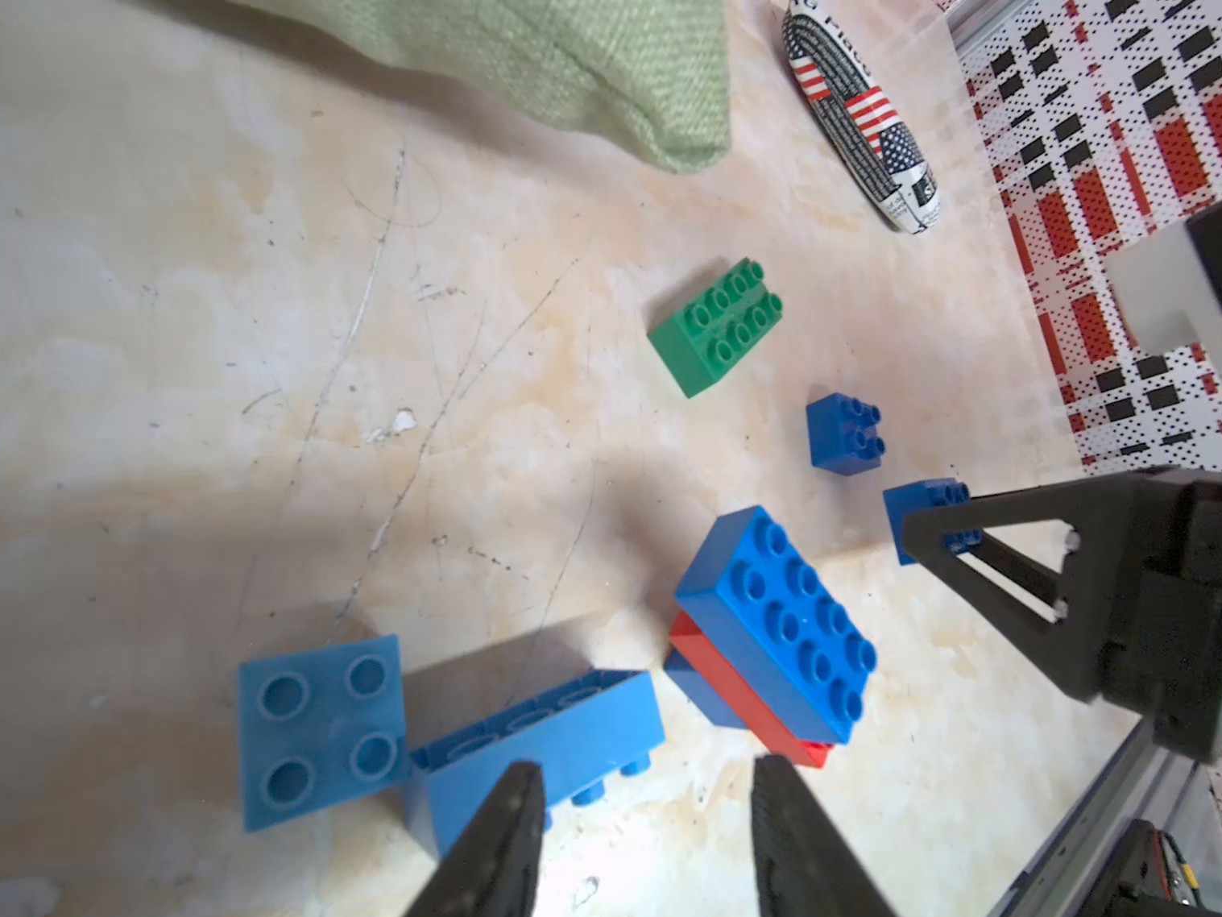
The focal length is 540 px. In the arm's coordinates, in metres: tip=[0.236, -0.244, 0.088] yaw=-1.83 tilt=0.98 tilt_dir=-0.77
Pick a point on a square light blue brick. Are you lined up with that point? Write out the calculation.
Square light blue brick: at (320, 728)
Going straight down, the gripper lands at: (496, 750)
Error right in the picture ≈ -0.044 m
Error up in the picture ≈ 0.007 m
Picture right, in the arm's axes = (cos(yaw), sin(yaw)) = (cos(-1.83), sin(-1.83)) = (-0.256, -0.967)
Picture up, in the arm's axes = (-sin(yaw), cos(yaw)) = (0.967, -0.256)
Move = error right × picture right + error up × picture up = -0.044 × (-0.256, -0.967) + 0.007 × (0.967, -0.256) = (0.018, 0.041) m
New position = tip + move = (0.236, -0.244) + (0.018, 0.041) = (0.254, -0.203) m
Length of the move = √(0.018² + 0.041²) = 0.045 m
Lined up (within 0.02 m)? 0.045 ≥ 0.02, so no
